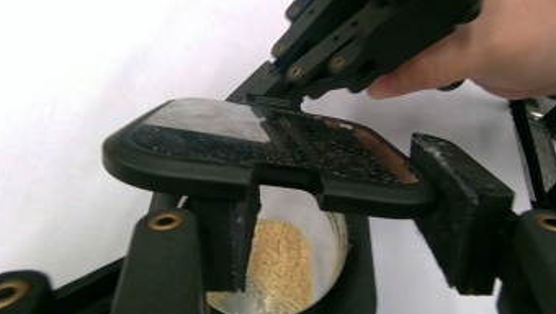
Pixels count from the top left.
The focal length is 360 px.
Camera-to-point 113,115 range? roughly 23.3 cm
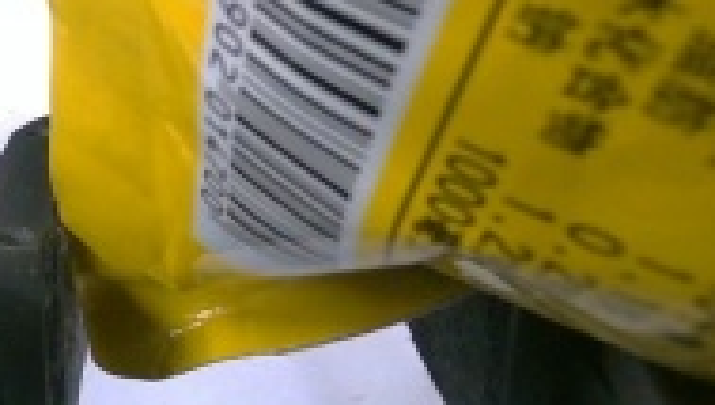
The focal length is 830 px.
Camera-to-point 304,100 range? roughly 5.8 cm
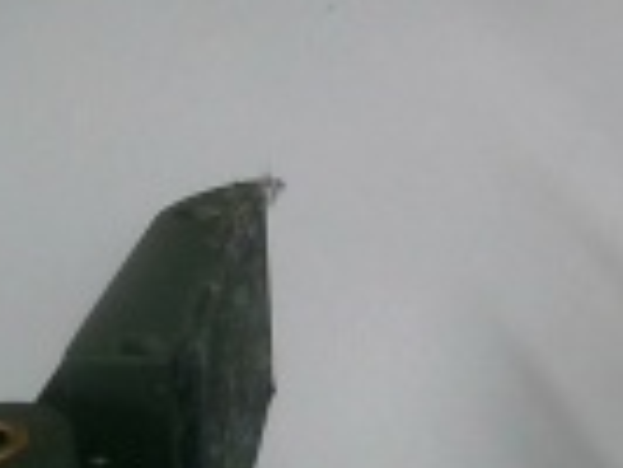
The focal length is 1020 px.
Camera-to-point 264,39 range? roughly 22.1 cm
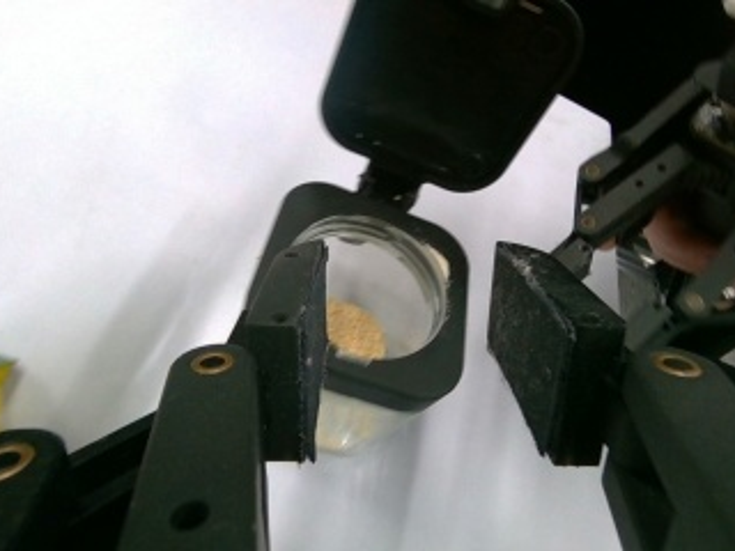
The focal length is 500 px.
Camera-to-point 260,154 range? roughly 29.4 cm
